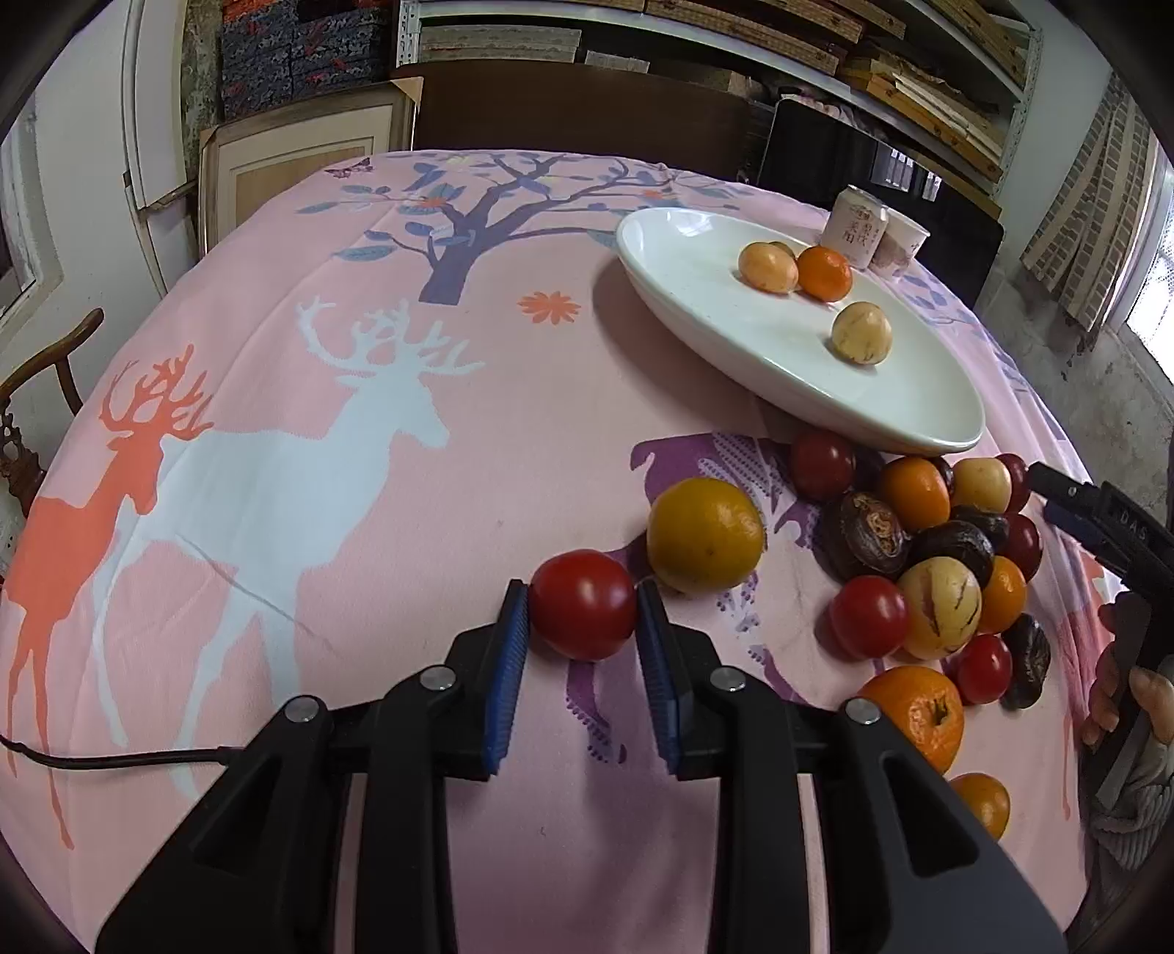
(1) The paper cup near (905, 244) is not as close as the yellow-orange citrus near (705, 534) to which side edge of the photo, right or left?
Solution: left
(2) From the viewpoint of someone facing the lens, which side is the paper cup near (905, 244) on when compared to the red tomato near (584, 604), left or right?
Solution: left
